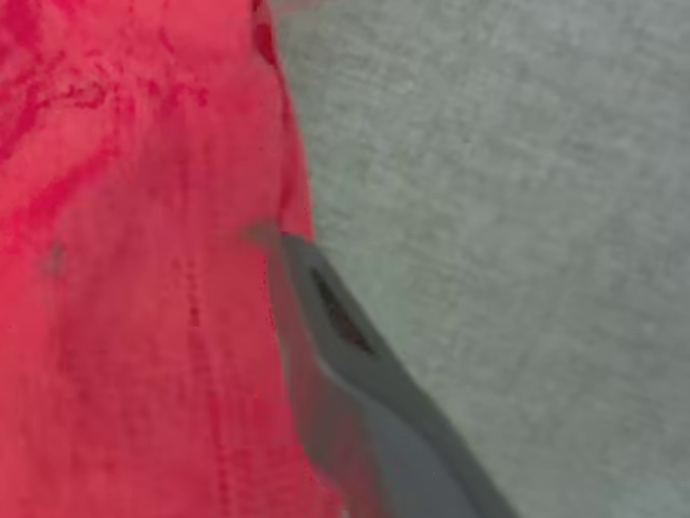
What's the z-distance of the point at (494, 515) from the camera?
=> The point at (494, 515) appears at a camera distance of 0.077 m.
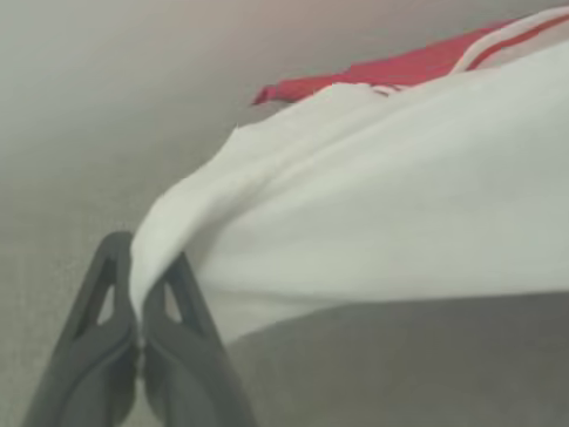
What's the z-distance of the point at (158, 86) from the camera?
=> The point at (158, 86) appears at a camera distance of 0.505 m.
